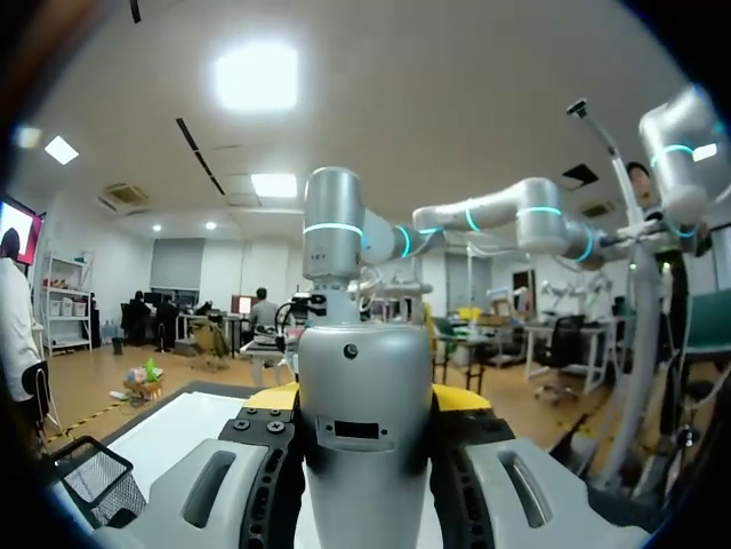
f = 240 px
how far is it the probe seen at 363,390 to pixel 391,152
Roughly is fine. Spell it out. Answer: two hundred seventy-three centimetres
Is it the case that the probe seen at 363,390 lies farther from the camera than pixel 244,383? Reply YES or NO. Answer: NO
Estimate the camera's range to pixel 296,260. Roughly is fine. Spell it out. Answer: four hundred sixty-five centimetres
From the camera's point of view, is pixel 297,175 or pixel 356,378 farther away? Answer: pixel 297,175
